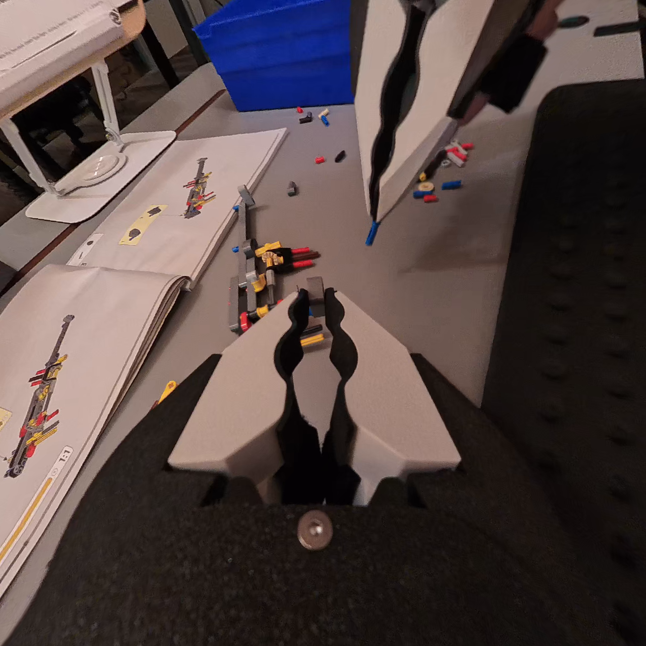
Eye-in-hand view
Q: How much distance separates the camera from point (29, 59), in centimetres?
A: Estimated at 30.0 centimetres.
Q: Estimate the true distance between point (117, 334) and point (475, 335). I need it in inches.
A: Somewhere around 10.7 inches.
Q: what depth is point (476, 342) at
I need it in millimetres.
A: Around 181 millimetres.
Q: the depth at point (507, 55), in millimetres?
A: Looks like 137 millimetres.
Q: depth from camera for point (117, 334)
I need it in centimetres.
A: Roughly 23.8 centimetres from the viewpoint.
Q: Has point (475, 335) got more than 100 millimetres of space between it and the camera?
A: yes
